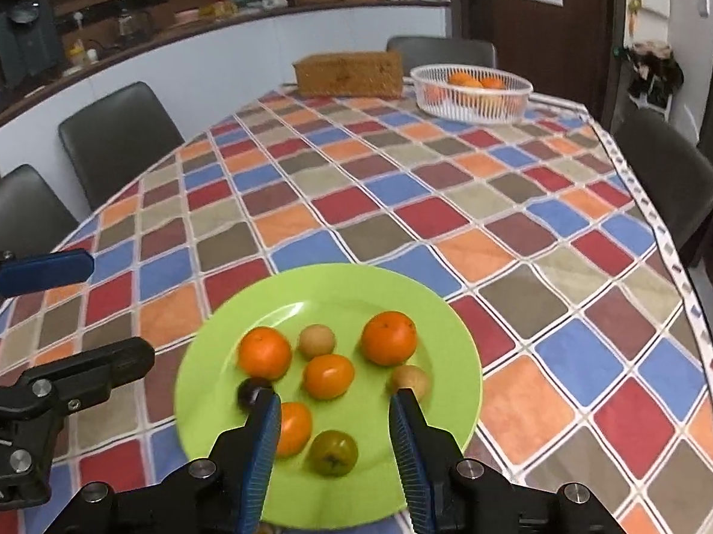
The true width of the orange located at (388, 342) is 1.6 inches.
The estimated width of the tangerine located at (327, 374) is 1.3 inches.
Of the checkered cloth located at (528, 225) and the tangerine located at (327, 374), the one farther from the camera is the checkered cloth.
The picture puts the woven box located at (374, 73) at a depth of 28.8 inches.
